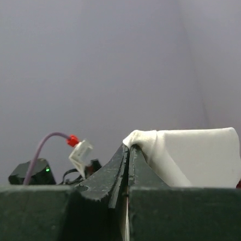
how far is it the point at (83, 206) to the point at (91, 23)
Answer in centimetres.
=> Somewhere around 75.6 centimetres.
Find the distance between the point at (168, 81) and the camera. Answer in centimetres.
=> The point at (168, 81) sits about 85.3 centimetres away.
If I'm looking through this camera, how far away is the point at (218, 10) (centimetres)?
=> It's 63.3 centimetres away.
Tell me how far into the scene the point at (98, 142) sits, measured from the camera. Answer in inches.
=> Approximately 32.5 inches.
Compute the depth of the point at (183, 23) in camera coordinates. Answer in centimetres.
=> Estimated at 81.4 centimetres.
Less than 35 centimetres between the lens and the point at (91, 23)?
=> No
